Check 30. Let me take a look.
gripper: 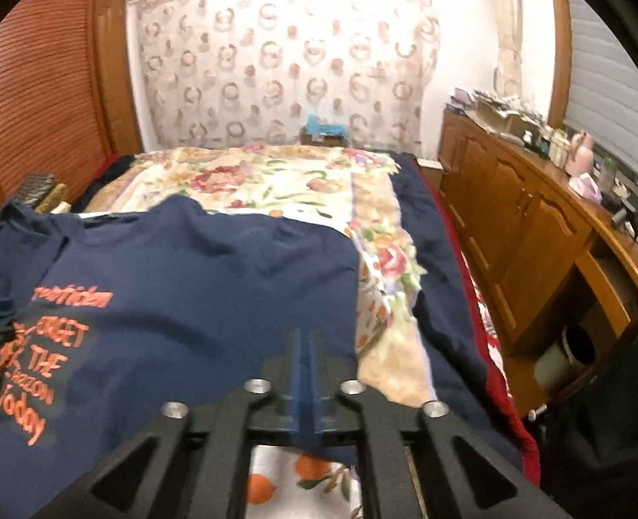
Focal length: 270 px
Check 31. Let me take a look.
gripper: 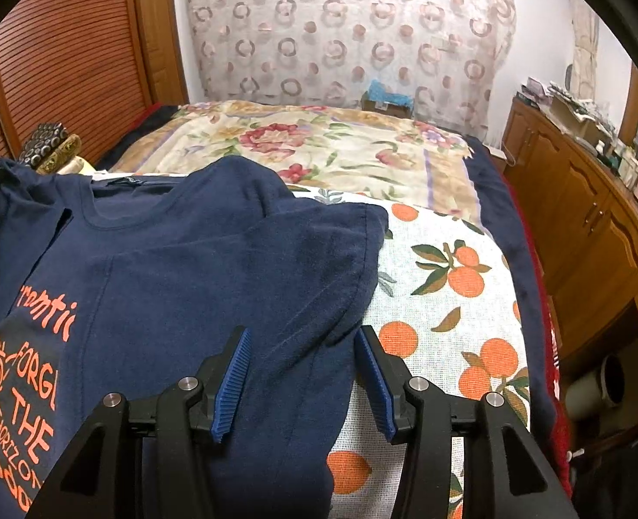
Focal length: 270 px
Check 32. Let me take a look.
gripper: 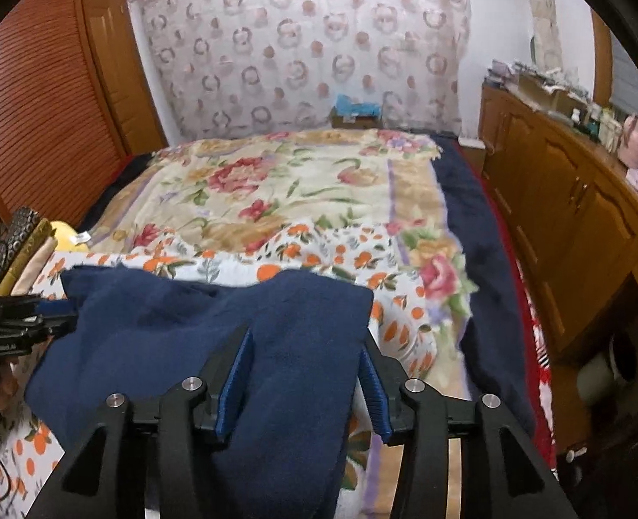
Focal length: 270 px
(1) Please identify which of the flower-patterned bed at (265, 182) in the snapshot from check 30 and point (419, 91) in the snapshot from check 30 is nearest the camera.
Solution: The flower-patterned bed at (265, 182) in the snapshot from check 30.
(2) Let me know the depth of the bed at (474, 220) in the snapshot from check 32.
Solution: Roughly 25.2 inches from the viewpoint.
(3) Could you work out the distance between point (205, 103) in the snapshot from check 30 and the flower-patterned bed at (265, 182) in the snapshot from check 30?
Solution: Best guess: 52.3 inches.
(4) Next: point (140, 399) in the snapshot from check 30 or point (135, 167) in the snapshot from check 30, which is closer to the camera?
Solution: Should be point (140, 399) in the snapshot from check 30.
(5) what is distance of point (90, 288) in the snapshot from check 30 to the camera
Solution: Depth: 8.5 inches.
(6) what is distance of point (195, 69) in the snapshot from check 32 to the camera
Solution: 58.3 inches.
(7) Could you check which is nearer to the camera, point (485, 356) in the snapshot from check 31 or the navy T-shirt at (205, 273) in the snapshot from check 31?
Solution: Point (485, 356) in the snapshot from check 31 is closer to the camera.
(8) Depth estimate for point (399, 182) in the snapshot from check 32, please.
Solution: About 32.0 inches.
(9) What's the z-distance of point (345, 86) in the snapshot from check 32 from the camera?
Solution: Estimated at 60.7 inches.
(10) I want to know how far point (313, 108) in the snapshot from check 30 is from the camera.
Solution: The depth is 69.5 inches.
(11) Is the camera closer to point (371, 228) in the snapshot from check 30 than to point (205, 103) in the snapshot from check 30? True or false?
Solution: True.
